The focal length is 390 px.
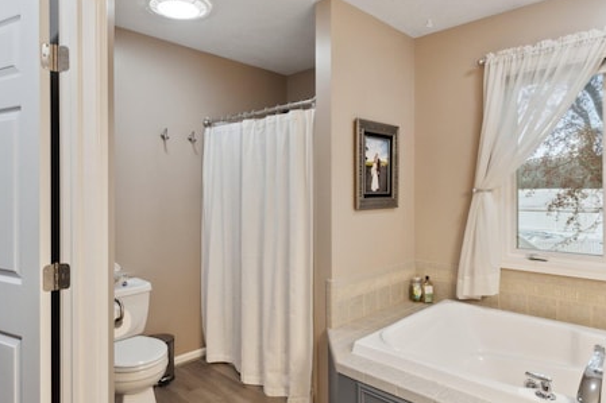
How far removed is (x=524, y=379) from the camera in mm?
2259

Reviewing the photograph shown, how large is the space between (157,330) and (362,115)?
215 centimetres

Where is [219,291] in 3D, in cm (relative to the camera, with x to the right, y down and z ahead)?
(-66, 71, 305)

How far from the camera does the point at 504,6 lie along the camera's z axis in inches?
95.5

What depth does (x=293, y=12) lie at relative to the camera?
7.99 ft

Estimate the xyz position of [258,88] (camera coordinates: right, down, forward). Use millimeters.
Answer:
(-418, -1055, 3594)

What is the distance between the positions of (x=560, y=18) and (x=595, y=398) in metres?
2.03

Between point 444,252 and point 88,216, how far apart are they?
2.32m

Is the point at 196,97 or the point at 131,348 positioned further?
the point at 196,97

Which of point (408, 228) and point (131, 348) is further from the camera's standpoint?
point (408, 228)

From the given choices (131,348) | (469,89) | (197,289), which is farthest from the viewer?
(197,289)

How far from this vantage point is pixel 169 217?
9.74 feet

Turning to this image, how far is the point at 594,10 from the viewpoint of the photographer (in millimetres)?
2220

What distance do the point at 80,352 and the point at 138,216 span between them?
1.54 meters

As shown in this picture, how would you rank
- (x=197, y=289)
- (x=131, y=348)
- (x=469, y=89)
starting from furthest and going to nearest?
(x=197, y=289), (x=469, y=89), (x=131, y=348)

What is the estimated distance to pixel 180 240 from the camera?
3.05 meters

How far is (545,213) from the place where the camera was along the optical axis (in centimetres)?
251

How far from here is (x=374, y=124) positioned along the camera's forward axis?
98.3 inches

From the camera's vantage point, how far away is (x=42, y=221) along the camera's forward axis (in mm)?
1279

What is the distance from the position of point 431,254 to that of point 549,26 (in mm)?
1608

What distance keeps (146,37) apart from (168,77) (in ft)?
1.01

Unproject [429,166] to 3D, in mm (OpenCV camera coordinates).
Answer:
(916, -257, 2876)

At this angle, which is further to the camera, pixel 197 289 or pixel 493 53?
pixel 197 289
